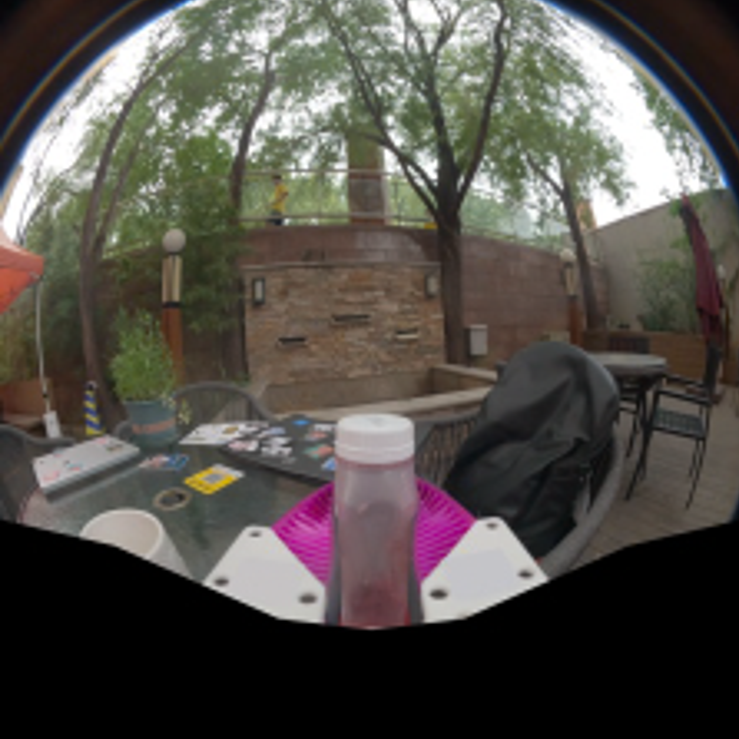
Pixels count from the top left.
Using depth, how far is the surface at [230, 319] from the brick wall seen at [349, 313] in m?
1.43
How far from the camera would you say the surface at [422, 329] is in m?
3.66
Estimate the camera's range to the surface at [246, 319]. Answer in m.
3.21
